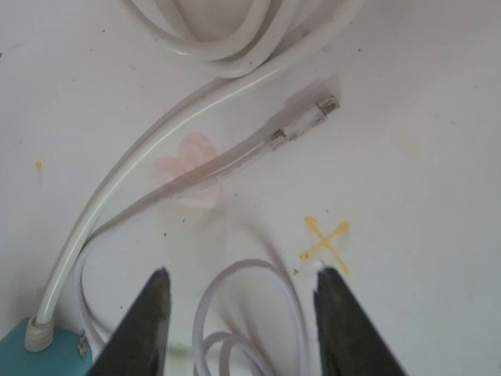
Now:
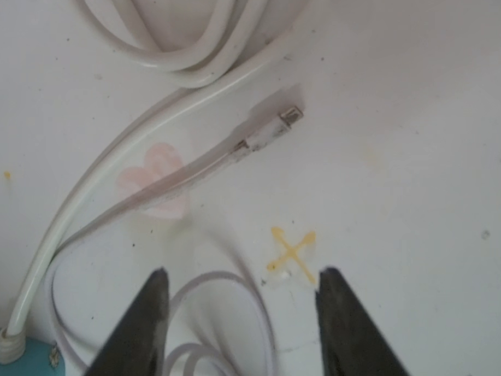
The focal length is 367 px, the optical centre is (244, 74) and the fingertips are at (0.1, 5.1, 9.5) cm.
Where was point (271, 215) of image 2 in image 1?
[305, 203]
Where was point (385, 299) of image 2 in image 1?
[417, 287]
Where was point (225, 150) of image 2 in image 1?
[262, 139]
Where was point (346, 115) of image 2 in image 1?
[383, 104]
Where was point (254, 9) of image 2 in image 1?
[293, 0]
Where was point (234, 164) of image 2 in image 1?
[270, 153]
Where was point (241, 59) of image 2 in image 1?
[279, 50]
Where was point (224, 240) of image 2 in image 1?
[257, 229]
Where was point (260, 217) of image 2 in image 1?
[294, 206]
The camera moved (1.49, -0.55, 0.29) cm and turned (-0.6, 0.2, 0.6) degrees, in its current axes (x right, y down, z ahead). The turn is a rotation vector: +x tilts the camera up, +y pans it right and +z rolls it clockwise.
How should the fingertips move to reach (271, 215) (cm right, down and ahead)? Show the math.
In image 1: (305, 203)
Lens distortion: small
Without the rotation = (305, 203) rotated by (0.6, -0.2, -0.6) degrees = (305, 198)
Parallax in x = 305 − 271 = 34 px
Pixels from centre = 305 − 244 = 61 px
Depth = (focal length × move right − pixels from centre × move ahead) ÷ parallax = (367 × 1.49 − 61 × 0.29) ÷ 34 = (546.83 − 17.69) ÷ 34 = 529.14 ÷ 34 = 15.6 cm
Right of the camera ≈ 1.2 cm
Down from the camera ≈ 5.6 cm
From the fingertips = (right, down, depth) − fingertips = (1.2, 5.6, 15.6) − (0.1, 5.1, 9.5) = (1.1, 0.5, 6.1) cm
Between the fingers? no
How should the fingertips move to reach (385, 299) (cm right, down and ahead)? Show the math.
In image 1: (417, 287)
Lens distortion: small
Without the rotation = (417, 287) rotated by (0.6, -0.2, -0.6) degrees = (417, 280)
Parallax in x = 417 − 385 = 32 px
Pixels from centre = 417 − 244 = 173 px
Depth = (focal length × move right − pixels from centre × move ahead) ÷ parallax = (367 × 1.49 − 173 × 0.29) ÷ 32 = (546.83 − 50.17) ÷ 32 = 496.66 ÷ 32 = 15.5 cm
Right of the camera ≈ 6.0 cm
Down from the camera ≈ 8.8 cm
From the fingertips = (right, down, depth) − fingertips = (6.0, 8.8, 15.5) − (0.1, 5.1, 9.5) = (5.9, 3.7, 6.0) cm
Between the fingers? no
